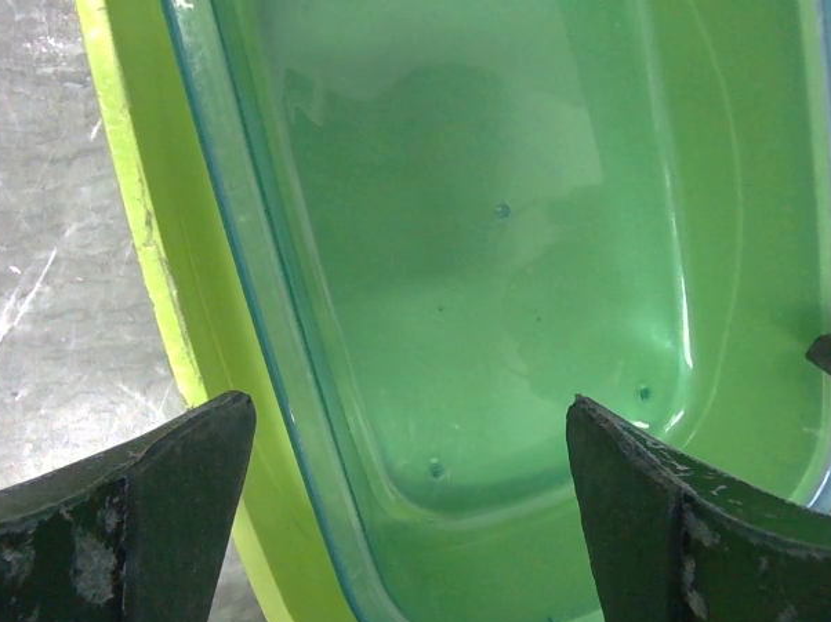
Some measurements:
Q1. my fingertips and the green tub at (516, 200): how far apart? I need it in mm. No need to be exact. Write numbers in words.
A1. one hundred eighty-eight millimetres

